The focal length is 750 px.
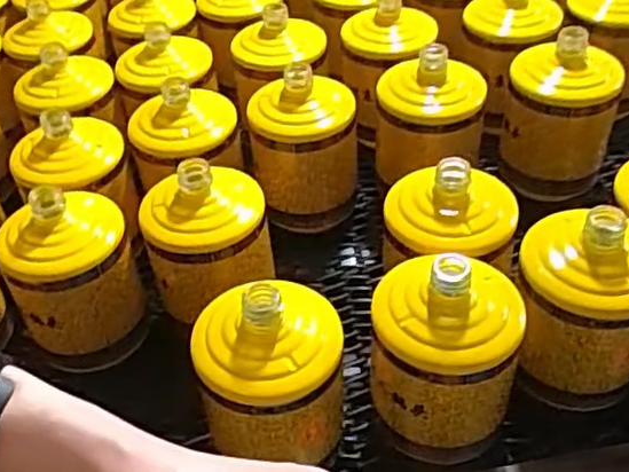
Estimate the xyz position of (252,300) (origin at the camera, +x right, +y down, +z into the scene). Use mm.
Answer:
(-40, 41, 477)

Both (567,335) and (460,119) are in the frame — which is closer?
(567,335)

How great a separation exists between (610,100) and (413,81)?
0.583ft

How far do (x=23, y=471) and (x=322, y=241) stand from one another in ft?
1.53

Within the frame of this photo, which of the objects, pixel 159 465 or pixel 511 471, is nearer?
pixel 159 465

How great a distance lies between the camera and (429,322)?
18.57 inches

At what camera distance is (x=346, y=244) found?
2.418ft

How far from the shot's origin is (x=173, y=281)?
0.57 m

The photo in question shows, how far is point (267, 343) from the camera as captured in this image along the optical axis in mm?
461

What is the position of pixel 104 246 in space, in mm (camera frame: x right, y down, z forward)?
(-161, 8, 566)

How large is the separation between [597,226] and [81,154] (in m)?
0.41

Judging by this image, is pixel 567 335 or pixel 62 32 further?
pixel 62 32

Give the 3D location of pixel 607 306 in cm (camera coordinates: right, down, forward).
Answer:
(19.1, 4.6, 49.3)

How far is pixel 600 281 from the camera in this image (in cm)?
49.6

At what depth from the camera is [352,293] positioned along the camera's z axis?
70.4 cm

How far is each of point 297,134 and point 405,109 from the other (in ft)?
0.34

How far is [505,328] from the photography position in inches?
19.01

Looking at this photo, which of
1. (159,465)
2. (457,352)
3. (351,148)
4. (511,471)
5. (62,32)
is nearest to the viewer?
(159,465)

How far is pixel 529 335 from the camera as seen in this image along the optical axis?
511 mm

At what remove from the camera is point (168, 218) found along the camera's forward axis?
1.856ft

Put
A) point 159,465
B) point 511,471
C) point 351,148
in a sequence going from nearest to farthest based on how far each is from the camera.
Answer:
point 159,465
point 511,471
point 351,148

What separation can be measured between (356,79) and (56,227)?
372 mm

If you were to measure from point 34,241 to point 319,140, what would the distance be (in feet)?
0.85
